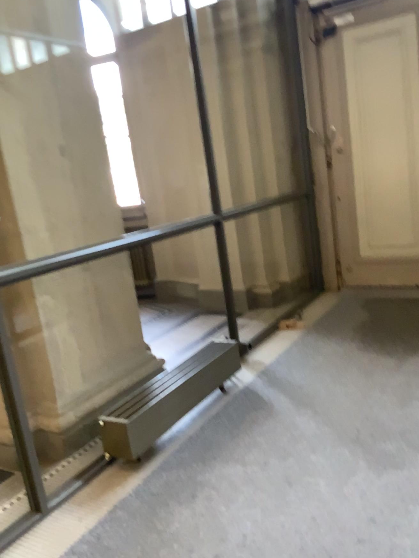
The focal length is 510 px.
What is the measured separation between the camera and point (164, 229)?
10.8ft

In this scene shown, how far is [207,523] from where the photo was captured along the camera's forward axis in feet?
7.07

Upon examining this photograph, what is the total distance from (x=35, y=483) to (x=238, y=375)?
1677 millimetres

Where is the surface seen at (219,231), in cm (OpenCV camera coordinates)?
(8, -36, 385)

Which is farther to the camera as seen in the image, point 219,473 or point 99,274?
point 99,274

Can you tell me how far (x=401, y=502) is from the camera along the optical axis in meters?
2.12

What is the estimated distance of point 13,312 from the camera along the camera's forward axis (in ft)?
9.37

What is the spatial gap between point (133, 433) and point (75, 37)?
7.93 feet

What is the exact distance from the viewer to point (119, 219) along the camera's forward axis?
11.5 ft

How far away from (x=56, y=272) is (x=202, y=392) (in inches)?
44.9

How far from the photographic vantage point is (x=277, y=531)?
206 cm

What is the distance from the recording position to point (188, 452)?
2731 millimetres

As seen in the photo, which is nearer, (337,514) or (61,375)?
(337,514)

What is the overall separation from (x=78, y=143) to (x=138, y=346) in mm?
1444

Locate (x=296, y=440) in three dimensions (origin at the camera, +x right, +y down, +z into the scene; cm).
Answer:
(46, 85, 269)

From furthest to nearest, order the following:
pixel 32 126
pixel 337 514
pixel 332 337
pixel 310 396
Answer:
pixel 332 337 > pixel 310 396 > pixel 32 126 > pixel 337 514

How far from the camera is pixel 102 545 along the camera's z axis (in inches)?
83.3

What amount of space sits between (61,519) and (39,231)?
1.52 meters

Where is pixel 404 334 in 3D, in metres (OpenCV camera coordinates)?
(1.53, 0.44, 3.97)

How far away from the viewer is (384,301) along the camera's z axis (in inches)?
194

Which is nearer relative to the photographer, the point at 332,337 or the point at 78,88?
the point at 78,88

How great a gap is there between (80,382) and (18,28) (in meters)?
2.07

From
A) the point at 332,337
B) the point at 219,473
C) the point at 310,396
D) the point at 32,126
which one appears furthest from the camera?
the point at 332,337
